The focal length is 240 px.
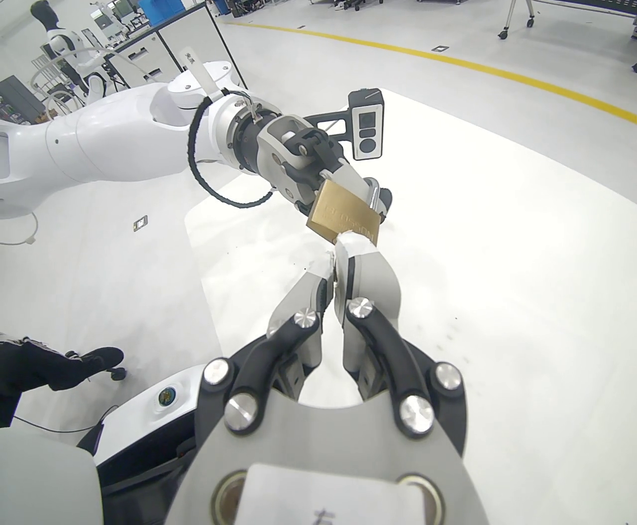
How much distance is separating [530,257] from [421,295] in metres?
0.149

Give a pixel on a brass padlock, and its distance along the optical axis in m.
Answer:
[344,214], 0.163 m

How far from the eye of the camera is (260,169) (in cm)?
22.6

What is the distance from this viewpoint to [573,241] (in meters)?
0.293

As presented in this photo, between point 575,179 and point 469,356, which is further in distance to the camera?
point 575,179

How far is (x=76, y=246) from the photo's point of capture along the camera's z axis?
227.8 centimetres

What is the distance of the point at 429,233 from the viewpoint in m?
0.360

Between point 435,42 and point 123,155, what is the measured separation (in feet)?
11.052

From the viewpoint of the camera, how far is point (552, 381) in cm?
22.9

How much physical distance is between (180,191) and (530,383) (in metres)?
2.693

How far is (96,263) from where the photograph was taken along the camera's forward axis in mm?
2021

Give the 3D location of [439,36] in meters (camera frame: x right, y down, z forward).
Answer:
(1.286, -2.359, 2.476)

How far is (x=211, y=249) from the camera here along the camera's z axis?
1.603 ft

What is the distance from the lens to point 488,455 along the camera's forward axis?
0.703 feet

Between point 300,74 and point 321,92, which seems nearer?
point 321,92

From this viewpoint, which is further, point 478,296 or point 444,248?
point 444,248

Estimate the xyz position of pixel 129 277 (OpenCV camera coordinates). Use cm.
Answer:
(-154.0, 22.1, 180.0)

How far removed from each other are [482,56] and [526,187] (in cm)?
260.5
